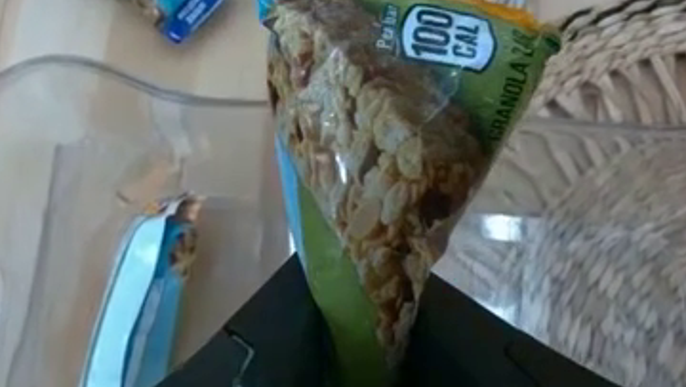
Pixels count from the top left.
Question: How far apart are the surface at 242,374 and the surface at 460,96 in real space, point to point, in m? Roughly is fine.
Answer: 0.04

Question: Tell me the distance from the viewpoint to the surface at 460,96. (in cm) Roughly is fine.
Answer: 8

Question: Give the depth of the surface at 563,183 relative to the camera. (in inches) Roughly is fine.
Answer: 10

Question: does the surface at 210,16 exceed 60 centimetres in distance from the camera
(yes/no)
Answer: No.

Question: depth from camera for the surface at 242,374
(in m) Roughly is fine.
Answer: 0.06

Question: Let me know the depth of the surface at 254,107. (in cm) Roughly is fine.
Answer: 26

